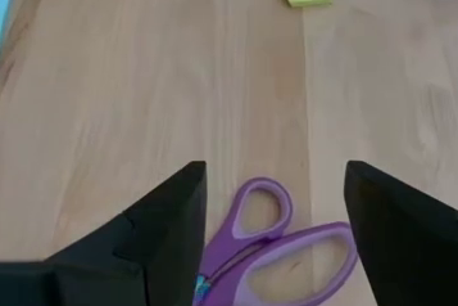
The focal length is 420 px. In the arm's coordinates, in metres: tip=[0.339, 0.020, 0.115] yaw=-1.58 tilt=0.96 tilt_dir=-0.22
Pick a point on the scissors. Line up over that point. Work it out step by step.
Scissors: at (223, 293)
Going straight down, the gripper lands at: (182, 270)
Gap right in the image: about 0.021 m
Gap up in the image: about -0.011 m
Image right, in the arm's axes = (cos(yaw), sin(yaw)) = (cos(-1.58), sin(-1.58)) = (-0.009, -1.000)
Image up, in the arm's axes = (-sin(yaw), cos(yaw)) = (1.000, -0.009)
Move = gap right * image right + gap up * image up = 0.021 * (-0.009, -1.000) + (-0.011) * (1.000, -0.009) = (-0.011, -0.021) m
New position = tip + move = (0.339, 0.020) + (-0.011, -0.021) = (0.328, -0.001) m
Length of the move = sqrt((-0.011)^2 + (-0.021)^2) = 0.024 m
Already lined up (within 0.02 m)? 0.024 >= 0.02, so no
